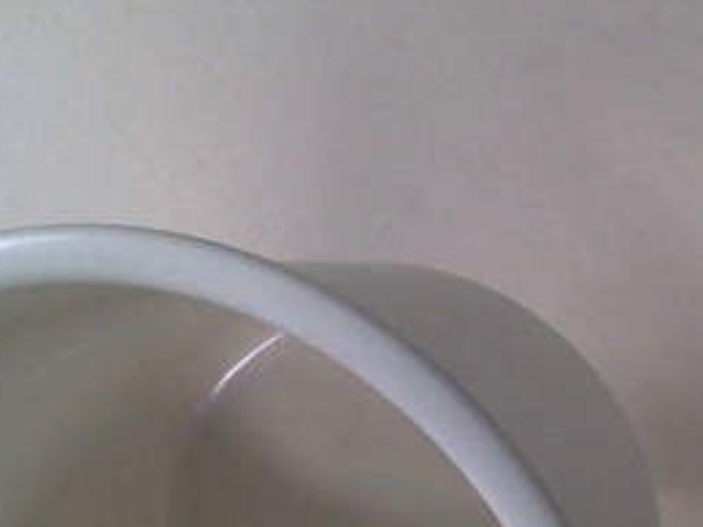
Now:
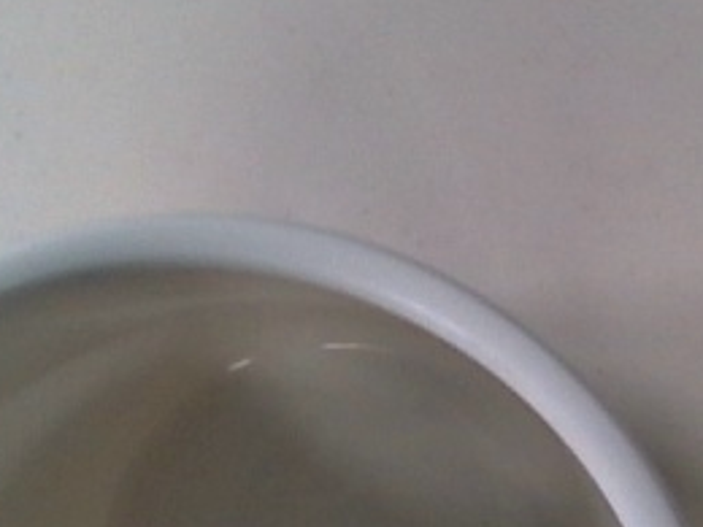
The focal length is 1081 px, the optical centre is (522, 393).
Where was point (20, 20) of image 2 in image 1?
[192, 72]
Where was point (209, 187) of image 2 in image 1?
[355, 184]
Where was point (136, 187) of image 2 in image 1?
[297, 192]
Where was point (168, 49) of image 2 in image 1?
[310, 78]
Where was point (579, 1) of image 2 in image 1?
out of view
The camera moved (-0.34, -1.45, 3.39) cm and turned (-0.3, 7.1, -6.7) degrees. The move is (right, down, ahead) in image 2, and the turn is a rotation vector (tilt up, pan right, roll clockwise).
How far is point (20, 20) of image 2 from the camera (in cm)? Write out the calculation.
In image 1: (192, 72)
Lens distortion: small
Without the rotation = (192, 72) rotated by (0.3, -7.1, 6.7) degrees = (82, 5)
Disparity in x = 82 - 20 = 62 px
Pixels from centre = 82 - 522 = -440 px
Depth = (focal length * move right - pixels from centre * move ahead) / disparity = (1081 * (-0.34) - (-440) * 3.39) / 62 = (-367.54 - (-1491.6)) / 62 = 1124.06 / 62 = 18.1 cm
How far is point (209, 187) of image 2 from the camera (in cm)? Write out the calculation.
In image 1: (355, 184)
Lens distortion: small
Without the rotation = (355, 184) rotated by (0.3, -7.1, 6.7) degrees = (241, 146)
Disparity in y = 146 - 187 = -41 px
Pixels from centre = 146 - 393 = -247 px
Depth = (focal length * move down - pixels from centre * move ahead) / disparity = (1081 * (-1.45) - (-247) * 3.39) / (-41) = (-1567.45 - (-837.33)) / (-41) = -730.12 / (-41) = 17.8 cm
